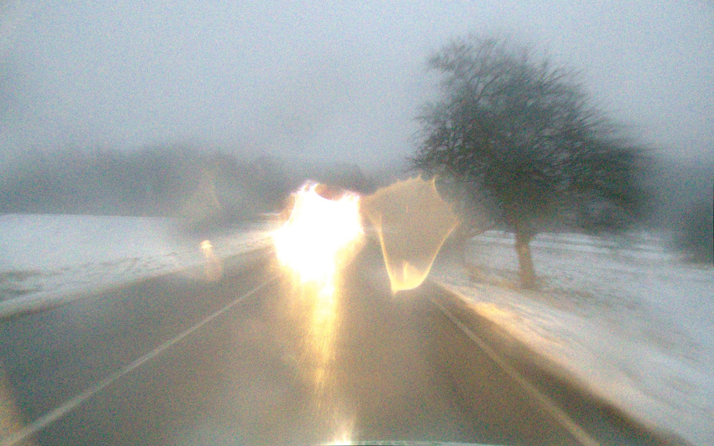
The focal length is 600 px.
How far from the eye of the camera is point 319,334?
27.4 feet

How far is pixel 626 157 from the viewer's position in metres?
16.2

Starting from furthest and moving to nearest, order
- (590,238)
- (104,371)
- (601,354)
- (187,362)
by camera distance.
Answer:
(590,238) > (601,354) > (187,362) > (104,371)

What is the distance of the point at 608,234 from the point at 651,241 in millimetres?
1403

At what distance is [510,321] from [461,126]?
12354 millimetres

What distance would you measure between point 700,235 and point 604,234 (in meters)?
58.9

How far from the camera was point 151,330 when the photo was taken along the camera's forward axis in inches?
341

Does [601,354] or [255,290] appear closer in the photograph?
[601,354]

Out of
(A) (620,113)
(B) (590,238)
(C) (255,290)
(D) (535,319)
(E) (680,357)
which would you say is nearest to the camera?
(E) (680,357)

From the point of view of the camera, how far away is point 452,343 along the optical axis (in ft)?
25.8

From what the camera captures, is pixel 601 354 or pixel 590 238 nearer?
pixel 601 354

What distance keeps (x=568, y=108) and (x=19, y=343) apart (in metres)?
15.7

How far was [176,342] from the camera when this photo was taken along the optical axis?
25.8 ft

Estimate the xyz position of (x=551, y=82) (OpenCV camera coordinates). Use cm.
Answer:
(612, -423, 1947)

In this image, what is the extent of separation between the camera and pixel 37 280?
17.6m

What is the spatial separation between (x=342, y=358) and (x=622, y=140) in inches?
548

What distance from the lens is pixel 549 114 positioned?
749 inches

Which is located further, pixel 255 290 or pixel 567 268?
pixel 567 268

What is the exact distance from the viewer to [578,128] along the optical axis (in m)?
18.7

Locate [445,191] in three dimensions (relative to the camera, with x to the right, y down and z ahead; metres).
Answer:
(4.29, -1.40, 31.10)

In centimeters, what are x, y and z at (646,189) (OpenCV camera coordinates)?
(808, -81, 1709)

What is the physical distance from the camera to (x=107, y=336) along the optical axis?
26.9 feet

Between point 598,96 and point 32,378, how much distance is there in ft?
62.1
